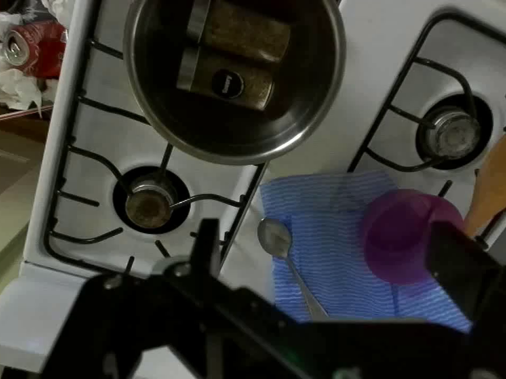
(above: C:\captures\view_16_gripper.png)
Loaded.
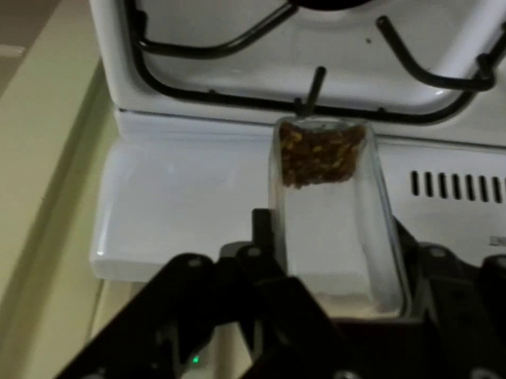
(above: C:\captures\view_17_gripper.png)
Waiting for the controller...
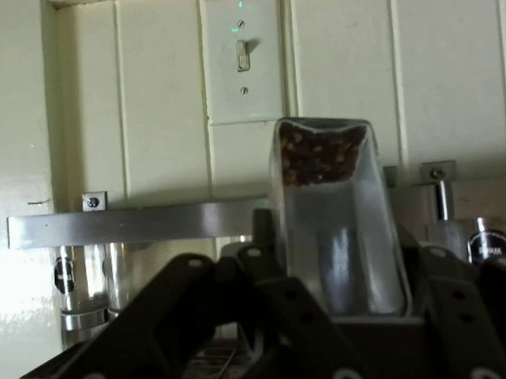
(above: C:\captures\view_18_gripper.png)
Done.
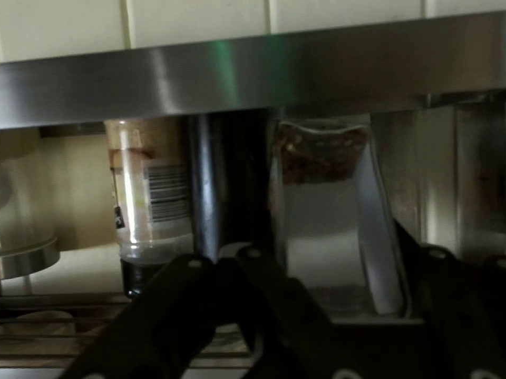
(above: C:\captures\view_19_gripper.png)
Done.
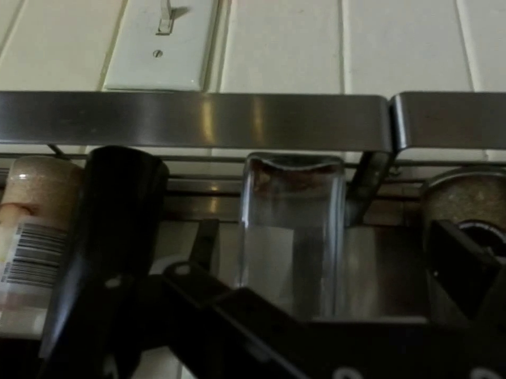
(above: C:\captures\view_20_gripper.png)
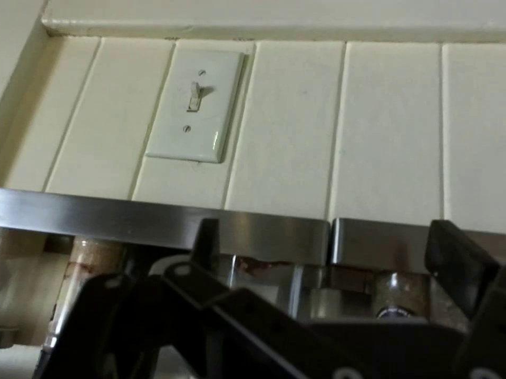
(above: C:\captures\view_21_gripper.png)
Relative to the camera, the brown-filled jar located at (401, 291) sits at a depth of 23.2 centimeters.
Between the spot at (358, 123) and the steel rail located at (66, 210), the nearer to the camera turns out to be the steel rail located at (66, 210).
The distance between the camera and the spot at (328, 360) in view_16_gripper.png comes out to 7.3 centimeters.
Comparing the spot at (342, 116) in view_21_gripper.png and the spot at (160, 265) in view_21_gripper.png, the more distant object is the spot at (342, 116) in view_21_gripper.png.
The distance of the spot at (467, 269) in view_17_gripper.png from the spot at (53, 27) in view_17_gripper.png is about 57.5 centimeters.
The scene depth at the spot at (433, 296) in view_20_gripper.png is 18.3 centimeters.
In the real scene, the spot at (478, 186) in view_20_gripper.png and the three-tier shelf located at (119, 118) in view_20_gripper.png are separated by 16.1 centimeters, point to point.
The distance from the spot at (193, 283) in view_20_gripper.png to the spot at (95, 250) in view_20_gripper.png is 7.1 centimeters.
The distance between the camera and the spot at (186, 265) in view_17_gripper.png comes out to 11.5 centimeters.
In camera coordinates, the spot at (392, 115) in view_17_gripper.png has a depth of 28.8 centimeters.
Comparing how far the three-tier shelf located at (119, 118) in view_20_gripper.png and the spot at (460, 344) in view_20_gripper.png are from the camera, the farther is the three-tier shelf located at (119, 118) in view_20_gripper.png.
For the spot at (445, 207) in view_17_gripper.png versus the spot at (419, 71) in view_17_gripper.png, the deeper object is the spot at (445, 207) in view_17_gripper.png.
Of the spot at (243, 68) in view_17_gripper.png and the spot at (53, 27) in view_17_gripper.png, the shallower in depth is the spot at (243, 68) in view_17_gripper.png.
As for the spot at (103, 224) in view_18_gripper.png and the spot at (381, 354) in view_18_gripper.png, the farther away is the spot at (103, 224) in view_18_gripper.png.
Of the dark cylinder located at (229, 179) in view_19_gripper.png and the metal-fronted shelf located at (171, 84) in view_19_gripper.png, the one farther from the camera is the dark cylinder.
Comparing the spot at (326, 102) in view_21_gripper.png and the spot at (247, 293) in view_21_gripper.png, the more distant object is the spot at (326, 102) in view_21_gripper.png.
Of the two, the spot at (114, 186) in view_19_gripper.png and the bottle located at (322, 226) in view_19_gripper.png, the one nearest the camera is the bottle located at (322, 226) in view_19_gripper.png.
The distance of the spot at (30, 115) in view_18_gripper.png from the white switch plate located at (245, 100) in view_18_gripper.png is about 19.8 centimeters.
